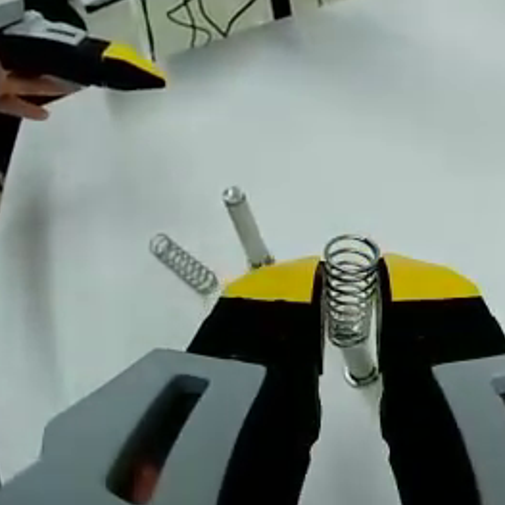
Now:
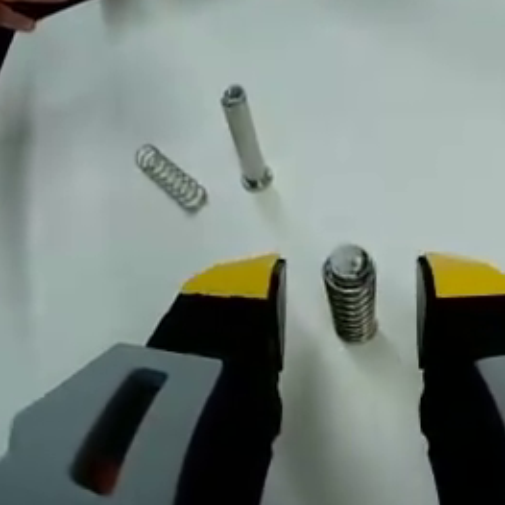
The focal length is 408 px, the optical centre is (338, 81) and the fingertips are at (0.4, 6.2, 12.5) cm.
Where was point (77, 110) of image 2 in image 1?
[91, 198]
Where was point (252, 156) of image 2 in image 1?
[255, 246]
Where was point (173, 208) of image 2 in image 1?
[186, 291]
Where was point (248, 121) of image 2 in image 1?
[250, 218]
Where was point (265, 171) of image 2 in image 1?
[268, 257]
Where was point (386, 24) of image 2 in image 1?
[375, 106]
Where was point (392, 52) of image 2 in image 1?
[381, 136]
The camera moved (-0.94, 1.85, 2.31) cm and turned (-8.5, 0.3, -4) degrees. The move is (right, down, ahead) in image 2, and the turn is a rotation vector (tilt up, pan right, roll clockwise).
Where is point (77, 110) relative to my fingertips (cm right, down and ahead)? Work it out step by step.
In image 1: (91, 198)
Lens distortion: too large to triangulate
Depth ≈ 26.8 cm
Right of the camera ≈ -20.1 cm
Down from the camera ≈ 2.2 cm
Offset = (right, down, depth) - fingertips = (-20.1, 2.2, 26.8) - (0.4, 6.2, 12.5) = (-20.5, -4.0, 14.3) cm
Between the fingers? no
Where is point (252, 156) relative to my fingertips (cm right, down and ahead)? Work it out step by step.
In image 1: (255, 246)
Lens distortion: too large to triangulate
Depth ≈ 19.2 cm
Right of the camera = (x - centre x) × depth / focal length = (252 - 338) × 19.2 / 408 = -4.0 cm
Down from the camera = (y - centre y) × depth / focal length = (156 - 81) × 19.2 / 408 = 3.5 cm
Offset = (right, down, depth) - fingertips = (-4.0, 3.5, 19.2) - (0.4, 6.2, 12.5) = (-4.4, -2.7, 6.7) cm
Between the fingers? no
